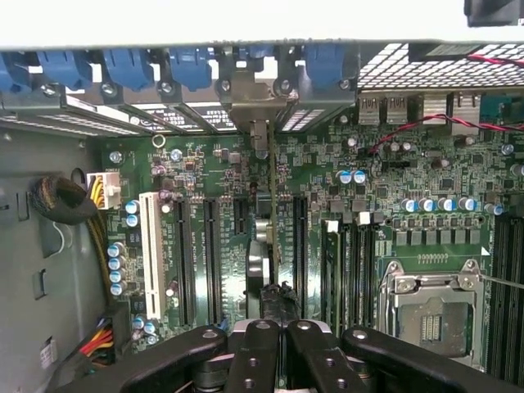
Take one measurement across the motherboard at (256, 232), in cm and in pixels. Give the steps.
Real span ≈ 27.4 cm
Edges: (108, 225), (494, 245)
Span in pixels = √((494 - 108)² + (245 - 225)²) = 387 px
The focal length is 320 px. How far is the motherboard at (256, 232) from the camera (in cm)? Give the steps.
Distance from the camera = focal length × real span / span in pixels = 320 × 27.4 / 387 = 22.7 cm
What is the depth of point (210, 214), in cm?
22.2
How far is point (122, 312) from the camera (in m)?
0.22
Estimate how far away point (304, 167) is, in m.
0.22
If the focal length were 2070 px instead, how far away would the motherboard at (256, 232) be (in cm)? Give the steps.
Distance from the camera = focal length × real span / span in pixels = 2070 × 27.4 / 387 = 146.6 cm
